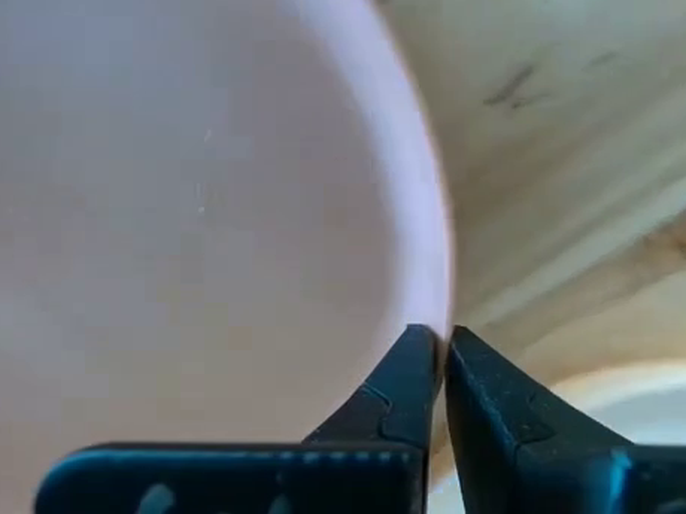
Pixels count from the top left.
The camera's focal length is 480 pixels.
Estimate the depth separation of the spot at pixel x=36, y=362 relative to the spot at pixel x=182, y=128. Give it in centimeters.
2.5 cm
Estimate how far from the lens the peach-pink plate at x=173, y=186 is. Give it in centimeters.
11.6 cm
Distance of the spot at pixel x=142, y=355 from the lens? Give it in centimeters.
13.4 cm
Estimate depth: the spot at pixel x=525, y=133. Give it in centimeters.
10.7 cm
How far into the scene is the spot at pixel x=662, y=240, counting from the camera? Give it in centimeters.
11.4 cm
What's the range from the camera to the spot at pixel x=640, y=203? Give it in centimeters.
11.2 cm
